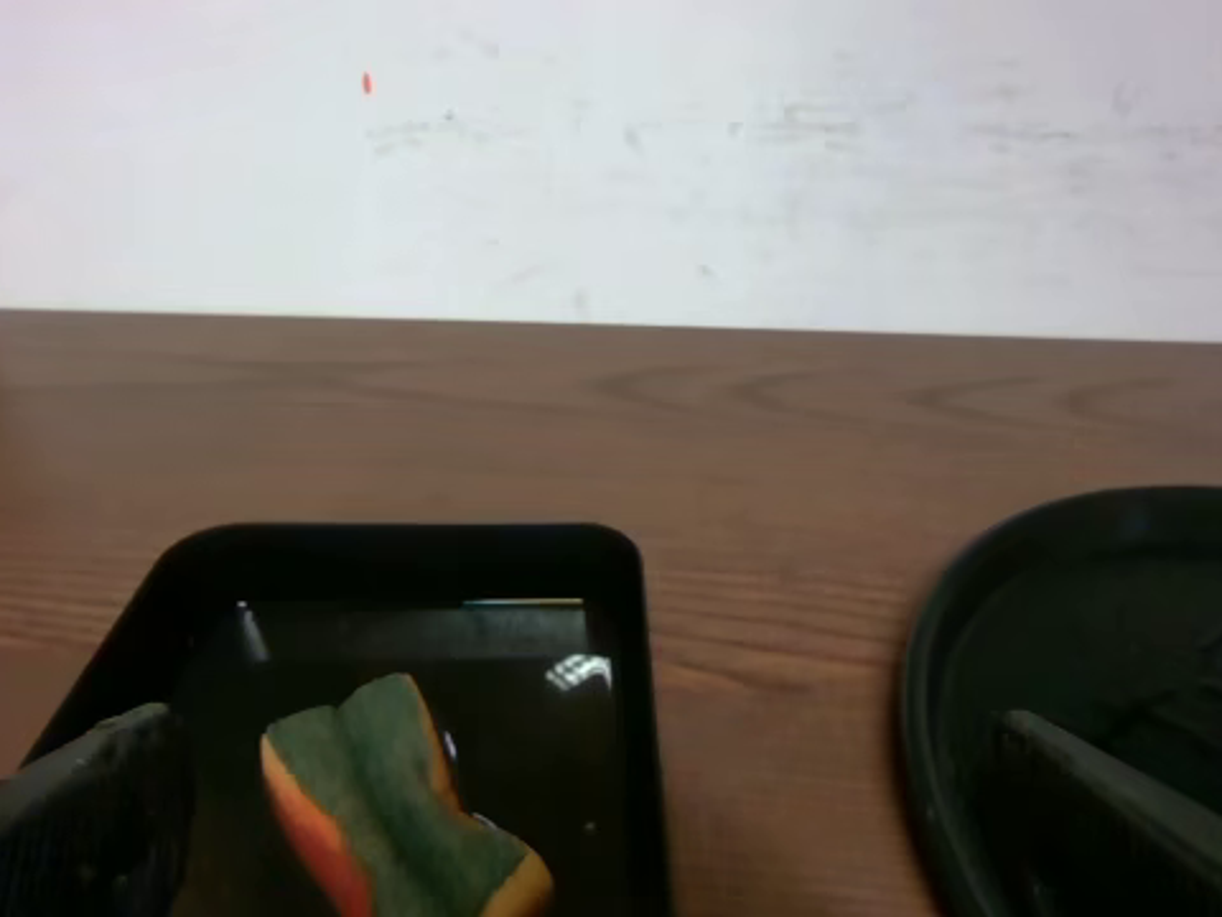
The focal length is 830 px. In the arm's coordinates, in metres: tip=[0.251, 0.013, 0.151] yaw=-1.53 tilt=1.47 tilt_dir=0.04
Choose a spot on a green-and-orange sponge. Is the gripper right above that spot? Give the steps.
Green-and-orange sponge: at (403, 857)
Spot straight below the gripper: below the image
Offset right in the image: about -0.048 m
Offset up in the image: about 0.070 m
Image right, in the arm's axes = (cos(yaw), sin(yaw)) = (cos(-1.53), sin(-1.53)) = (0.041, -0.999)
Image up, in the arm's axes = (-sin(yaw), cos(yaw)) = (0.999, 0.041)
Move = offset right * image right + offset up * image up = -0.048 * (0.041, -0.999) + 0.070 * (0.999, 0.041) = (0.068, 0.051) m
New position = tip + move = (0.251, 0.013) + (0.068, 0.051) = (0.319, 0.064) m
Distance to move = sqrt(0.068^2 + 0.051^2) = 0.085 m
Lined up (within 0.02 m)? 0.085 >= 0.02, so no
